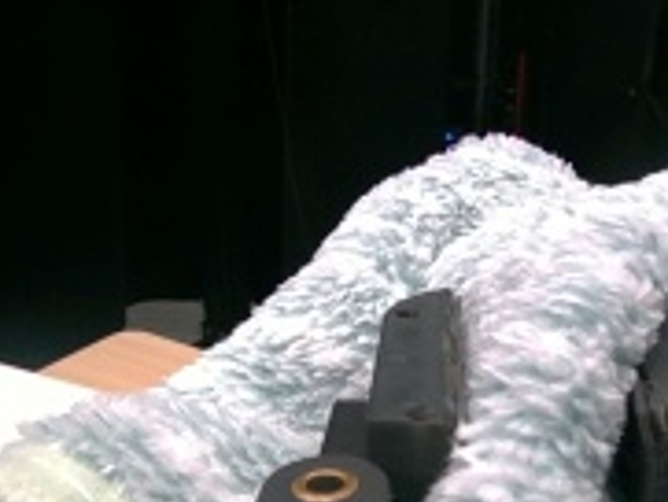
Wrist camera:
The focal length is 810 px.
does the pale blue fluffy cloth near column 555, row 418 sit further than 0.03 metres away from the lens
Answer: Yes.
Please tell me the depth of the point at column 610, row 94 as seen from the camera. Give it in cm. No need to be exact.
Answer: About 193 centimetres.
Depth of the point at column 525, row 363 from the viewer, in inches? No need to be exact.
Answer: About 3 inches.
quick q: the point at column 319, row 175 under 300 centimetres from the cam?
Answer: Yes.
